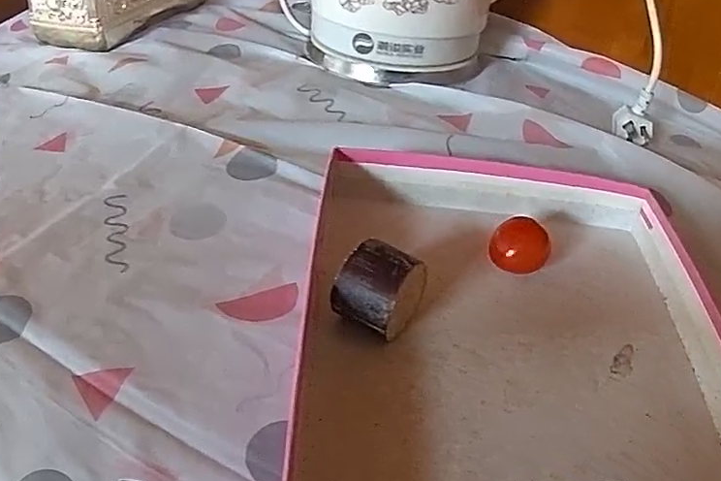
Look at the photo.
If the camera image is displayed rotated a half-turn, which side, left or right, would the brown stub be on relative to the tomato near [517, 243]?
right
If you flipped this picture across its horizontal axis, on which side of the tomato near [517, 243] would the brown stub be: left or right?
left
